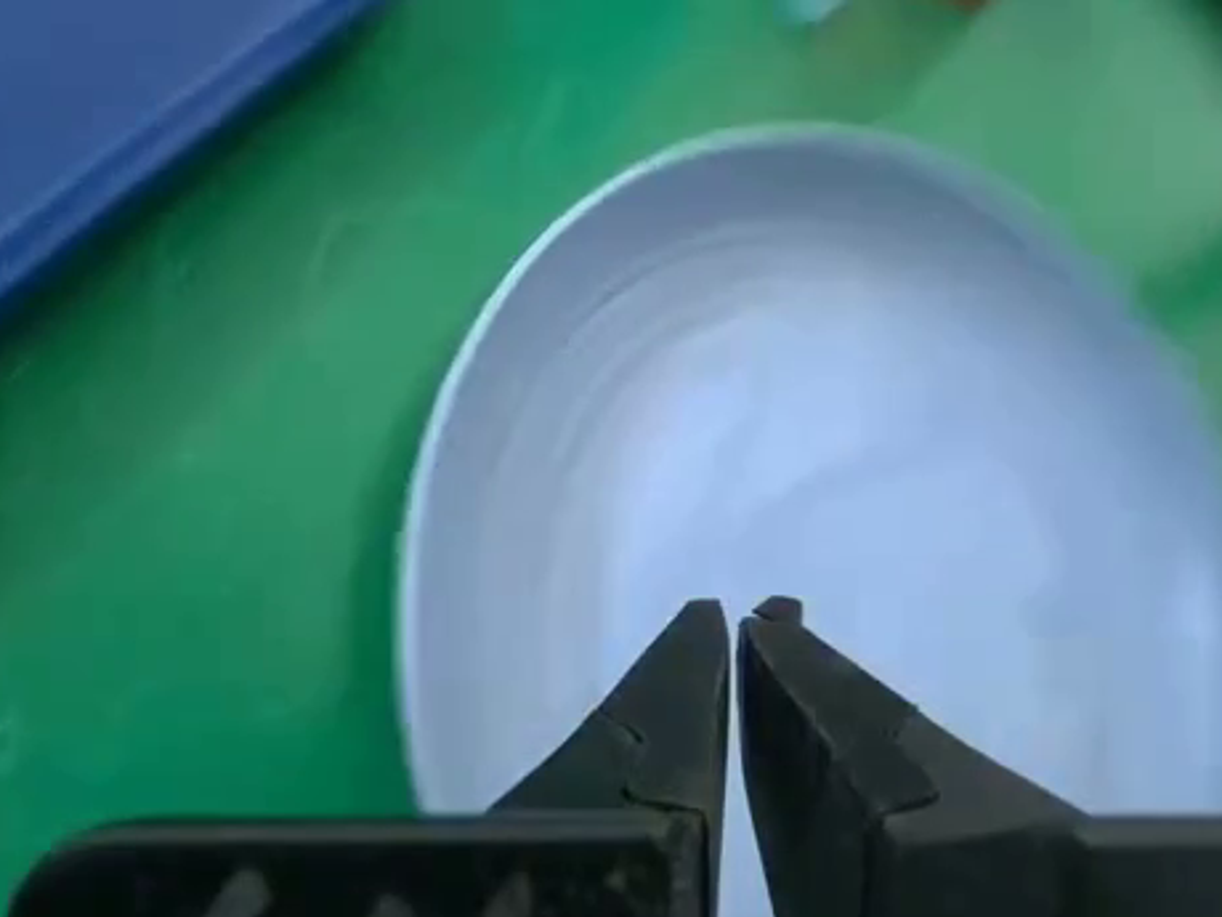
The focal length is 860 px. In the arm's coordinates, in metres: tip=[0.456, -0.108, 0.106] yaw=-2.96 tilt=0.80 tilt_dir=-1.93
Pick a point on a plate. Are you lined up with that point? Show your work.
Plate: at (814, 389)
Spot straight below the gripper: (515, 689)
Gap right in the picture ≈ 0.081 m
Gap up in the picture ≈ 0.085 m
Picture right, in the arm's axes = (cos(yaw), sin(yaw)) = (cos(-2.96), sin(-2.96)) = (-0.984, -0.181)
Picture up, in the arm's axes = (-sin(yaw), cos(yaw)) = (0.181, -0.984)
Move = gap right · picture right + gap up · picture up = 0.081 · (-0.984, -0.181) + 0.085 · (0.181, -0.984) = (-0.064, -0.098) m
New position = tip + move = (0.456, -0.108) + (-0.064, -0.098) = (0.392, -0.206) m
Distance to move = √((-0.064)² + (-0.098)²) = 0.117 m
Lined up (within 0.02 m)? 0.117 ≥ 0.02, so no
